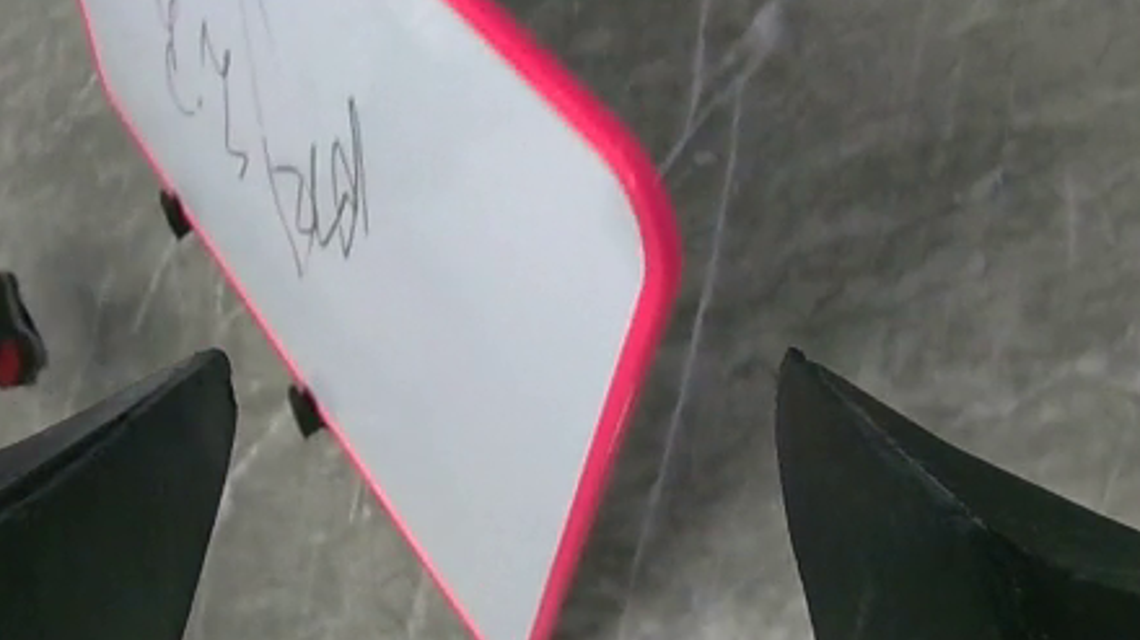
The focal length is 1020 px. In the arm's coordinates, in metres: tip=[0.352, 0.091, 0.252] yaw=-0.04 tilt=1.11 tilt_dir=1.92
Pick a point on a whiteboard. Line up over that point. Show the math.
Whiteboard: pixel (439, 361)
Where the gripper would land: (966, 369)
Offset right in the image: about -0.124 m
Offset up in the image: about 0.002 m
Image right, in the arm's axes = (cos(yaw), sin(yaw)) = (cos(-0.04), sin(-0.04)) = (0.999, -0.040)
Image up, in the arm's axes = (-sin(yaw), cos(yaw)) = (0.040, 0.999)
Move = offset right * image right + offset up * image up = -0.124 * (0.999, -0.040) + 0.002 * (0.040, 0.999) = (-0.124, 0.007) m
New position = tip + move = (0.352, 0.091) + (-0.124, 0.007) = (0.228, 0.098) m
Distance to move = sqrt((-0.124)^2 + 0.007^2) = 0.124 m
Lined up to begin with (within 0.02 m)? 0.124 >= 0.02, so no
